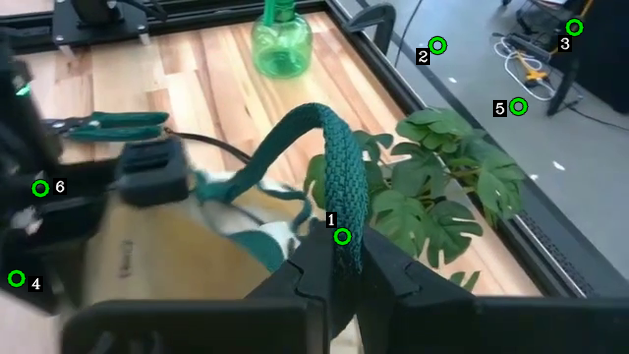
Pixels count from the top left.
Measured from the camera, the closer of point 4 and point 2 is point 4.
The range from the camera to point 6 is 16 centimetres.
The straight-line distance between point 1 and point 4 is 20 centimetres.
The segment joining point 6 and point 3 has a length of 239 centimetres.
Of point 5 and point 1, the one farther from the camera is point 5.
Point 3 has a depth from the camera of 174 centimetres.
